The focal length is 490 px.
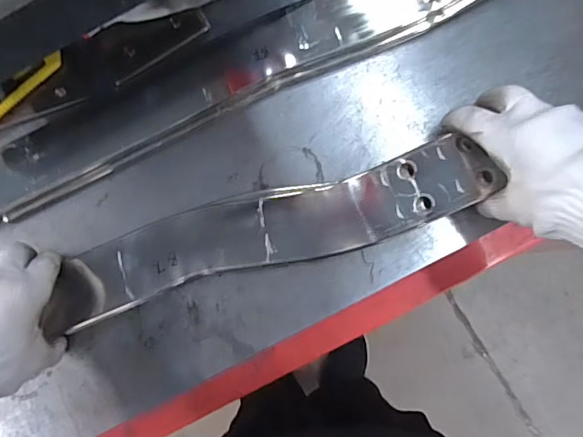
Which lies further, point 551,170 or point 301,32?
point 301,32

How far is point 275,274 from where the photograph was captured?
429mm

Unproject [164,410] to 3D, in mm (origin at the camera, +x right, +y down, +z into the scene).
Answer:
(-127, 190, 487)

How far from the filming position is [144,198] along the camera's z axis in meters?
0.44

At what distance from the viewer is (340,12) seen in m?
0.43

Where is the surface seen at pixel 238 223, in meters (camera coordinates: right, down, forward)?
(-0.046, 0.004, 0.417)

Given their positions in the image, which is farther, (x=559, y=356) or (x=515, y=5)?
(x=559, y=356)

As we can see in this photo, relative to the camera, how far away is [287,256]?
0.41m

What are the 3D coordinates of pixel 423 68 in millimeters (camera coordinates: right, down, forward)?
(116, -133, 445)

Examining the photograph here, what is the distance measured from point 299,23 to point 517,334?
1.12m

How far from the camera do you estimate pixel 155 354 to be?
1.409 ft

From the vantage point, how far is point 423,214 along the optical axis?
405mm

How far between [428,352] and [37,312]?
43.72 inches

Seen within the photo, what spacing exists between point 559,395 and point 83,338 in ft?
4.05

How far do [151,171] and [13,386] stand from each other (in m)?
0.20

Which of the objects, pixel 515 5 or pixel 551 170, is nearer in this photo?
pixel 551 170

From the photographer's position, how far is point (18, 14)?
325 mm

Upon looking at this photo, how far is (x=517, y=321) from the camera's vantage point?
51.02 inches

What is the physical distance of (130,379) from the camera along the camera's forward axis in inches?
16.78

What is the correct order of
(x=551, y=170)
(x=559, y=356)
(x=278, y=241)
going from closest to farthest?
(x=551, y=170) < (x=278, y=241) < (x=559, y=356)

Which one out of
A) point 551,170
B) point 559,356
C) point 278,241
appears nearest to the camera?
point 551,170

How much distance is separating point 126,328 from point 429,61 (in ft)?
1.18

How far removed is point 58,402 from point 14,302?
132mm
